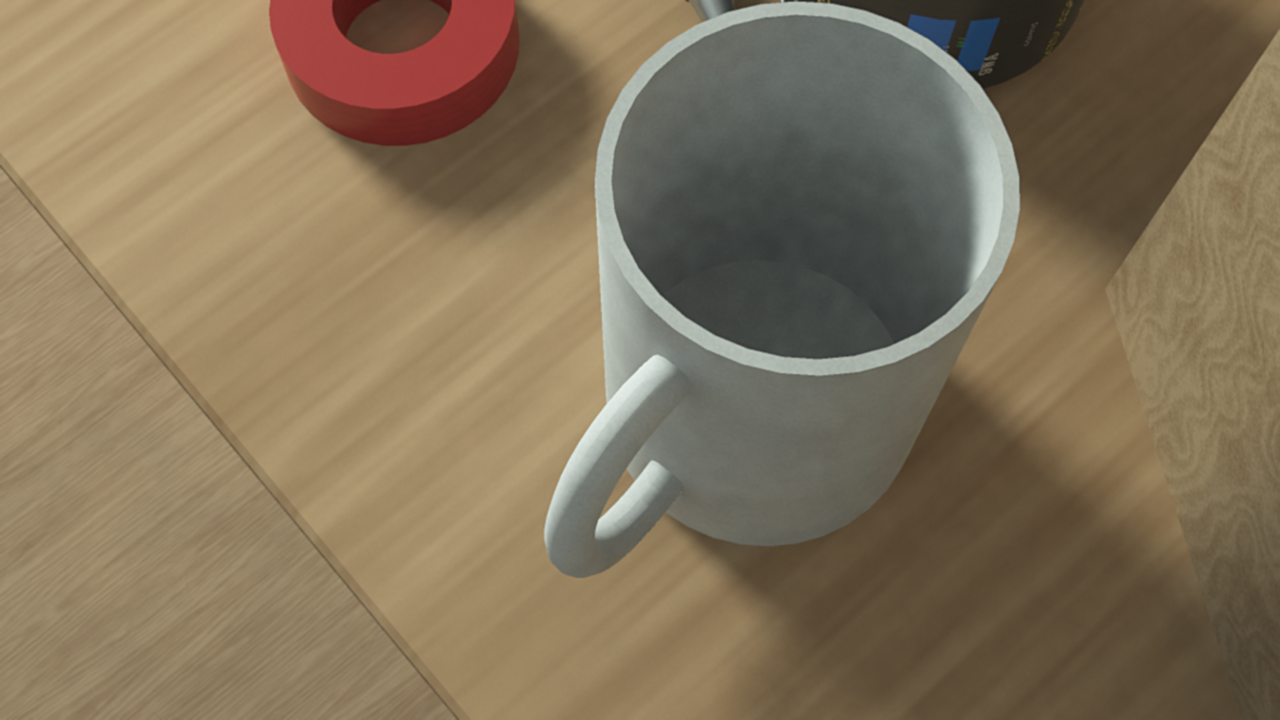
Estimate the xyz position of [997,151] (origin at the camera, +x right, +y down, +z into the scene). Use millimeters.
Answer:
(66, -39, 281)

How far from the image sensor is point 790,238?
0.378 m

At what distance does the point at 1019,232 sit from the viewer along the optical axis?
0.399 meters

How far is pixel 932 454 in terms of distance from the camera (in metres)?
0.375

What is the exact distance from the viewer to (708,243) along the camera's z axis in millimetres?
376

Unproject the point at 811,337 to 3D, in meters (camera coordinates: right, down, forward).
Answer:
(0.043, -0.006, 0.383)

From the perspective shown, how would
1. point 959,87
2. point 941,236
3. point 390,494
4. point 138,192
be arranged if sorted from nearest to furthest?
point 959,87 → point 941,236 → point 390,494 → point 138,192

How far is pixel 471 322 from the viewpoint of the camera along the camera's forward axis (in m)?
0.389

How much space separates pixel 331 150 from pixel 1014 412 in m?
0.192

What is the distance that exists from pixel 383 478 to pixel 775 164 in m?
0.122

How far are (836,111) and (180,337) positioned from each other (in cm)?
17.8

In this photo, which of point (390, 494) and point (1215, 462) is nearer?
point (1215, 462)

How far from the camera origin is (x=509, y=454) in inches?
14.77

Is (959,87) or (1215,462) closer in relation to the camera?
(959,87)

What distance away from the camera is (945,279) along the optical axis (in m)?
0.328

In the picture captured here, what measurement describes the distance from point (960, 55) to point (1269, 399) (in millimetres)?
126

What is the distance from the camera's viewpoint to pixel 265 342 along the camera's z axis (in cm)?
38.7

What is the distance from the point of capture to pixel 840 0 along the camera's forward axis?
388mm

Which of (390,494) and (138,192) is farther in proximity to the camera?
(138,192)

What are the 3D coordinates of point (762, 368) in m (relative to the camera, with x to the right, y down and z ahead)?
(0.021, 0.001, 0.264)

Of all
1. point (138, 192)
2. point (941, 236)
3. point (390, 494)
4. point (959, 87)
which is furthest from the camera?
point (138, 192)

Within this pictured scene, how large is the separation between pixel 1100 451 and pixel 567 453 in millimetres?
132

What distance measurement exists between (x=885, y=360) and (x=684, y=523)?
115 mm
